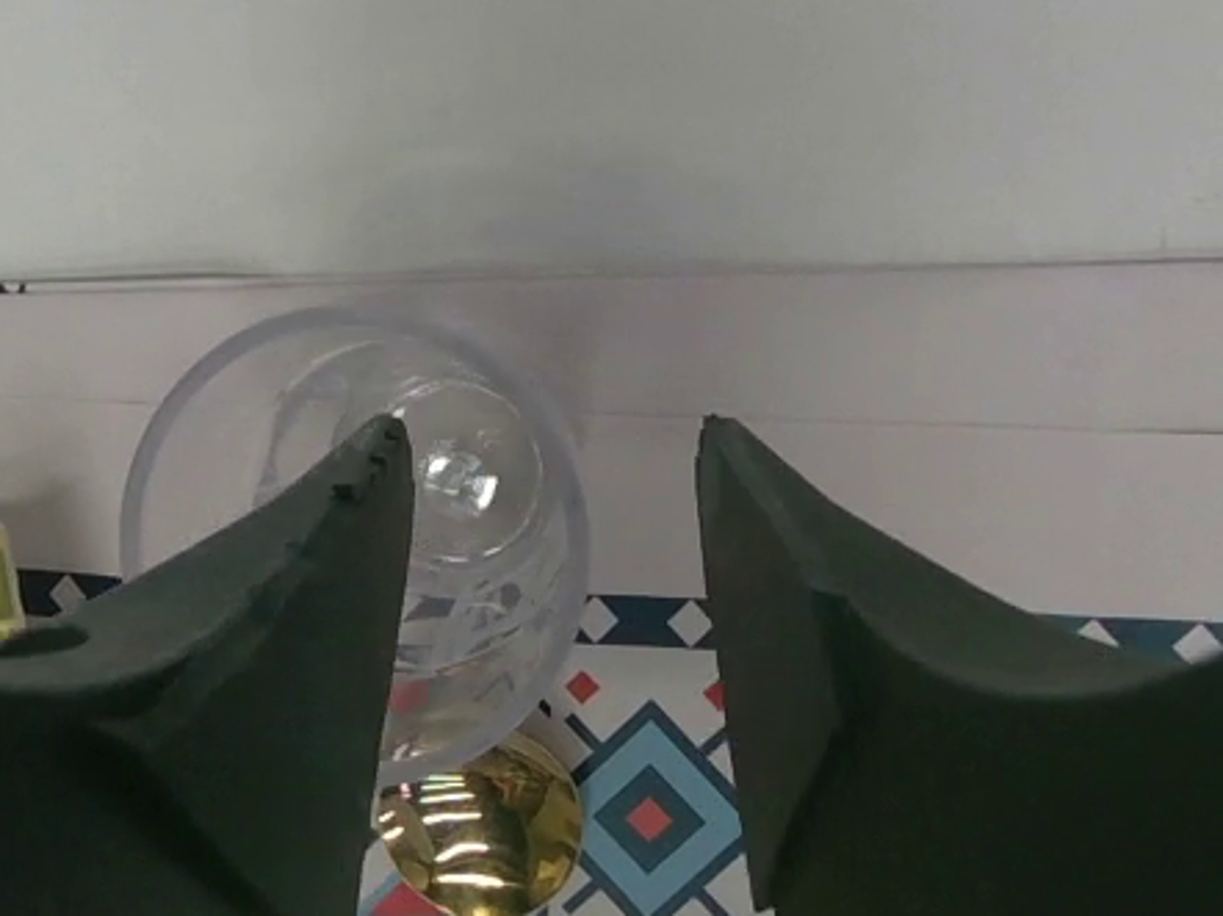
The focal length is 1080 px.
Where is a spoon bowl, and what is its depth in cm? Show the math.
Pixel: (482, 837)
Edge pixels: (421, 892), (569, 776)
Apparent size = √((569 - 421)² + (892 - 776)²) = 188 px
Actual size ≈ 3.4 cm
Distance from the camera = focal length × actual size / apparent size = 1080 × 3.4 / 188 = 19.5 cm
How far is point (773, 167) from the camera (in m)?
0.204
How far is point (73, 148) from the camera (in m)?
0.221
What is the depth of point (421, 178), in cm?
21.2
